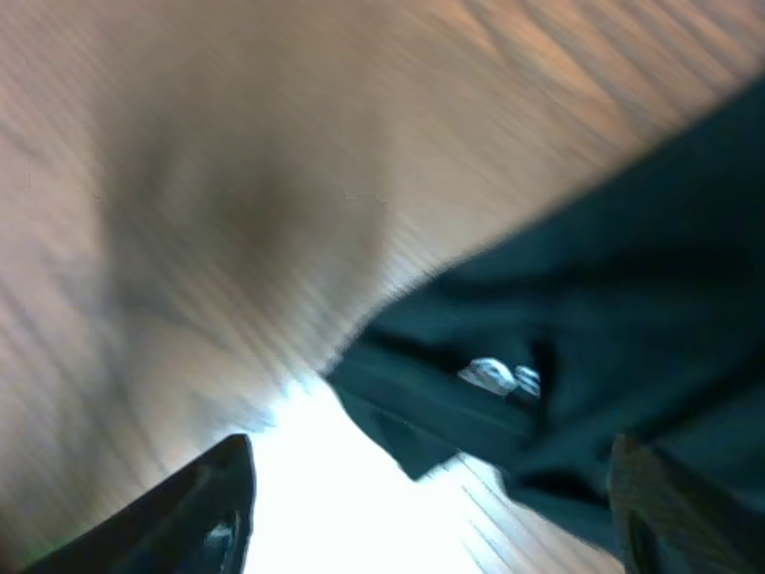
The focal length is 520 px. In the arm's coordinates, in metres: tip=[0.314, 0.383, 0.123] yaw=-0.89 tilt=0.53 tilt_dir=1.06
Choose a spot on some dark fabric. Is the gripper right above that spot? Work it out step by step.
Dark fabric: pixel (714, 303)
Spot straight below the gripper: (491, 387)
Error right in the picture ≈ 0.086 m
Error up in the picture ≈ 0.035 m
Picture right, in the arm's axes = (cos(yaw), sin(yaw)) = (cos(-0.89), sin(-0.89)) = (0.629, -0.777)
Picture up, in the arm's axes = (-sin(yaw), cos(yaw)) = (0.777, 0.629)
Move = error right · picture right + error up · picture up = 0.086 · (0.629, -0.777) + 0.035 · (0.777, 0.629) = (0.081, -0.045) m
Target = tip + move = (0.314, 0.383) + (0.081, -0.045) = (0.395, 0.338) m
Distance to move = √(0.081² + (-0.045)²) = 0.093 m
Lined up (within 0.02 m)? 0.093 ≥ 0.02, so no
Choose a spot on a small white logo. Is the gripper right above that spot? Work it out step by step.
Small white logo: pixel (485, 373)
Spot straight below the gripper: (491, 387)
Error right in the picture ≈ -0.002 m
Error up in the picture ≈ 0.005 m
Picture right, in the arm's axes = (cos(yaw), sin(yaw)) = (cos(-0.89), sin(-0.89)) = (0.629, -0.777)
Picture up, in the arm's axes = (-sin(yaw), cos(yaw)) = (0.777, 0.629)
Move = error right · picture right + error up · picture up = -0.002 · (0.629, -0.777) + 0.005 · (0.777, 0.629) = (0.003, 0.005) m
Target = tip + move = (0.314, 0.383) + (0.003, 0.005) = (0.317, 0.388) m
Distance to move = √(0.003² + 0.005²) = 0.006 m
Lined up (within 0.02 m)? 0.006 < 0.02, so yes
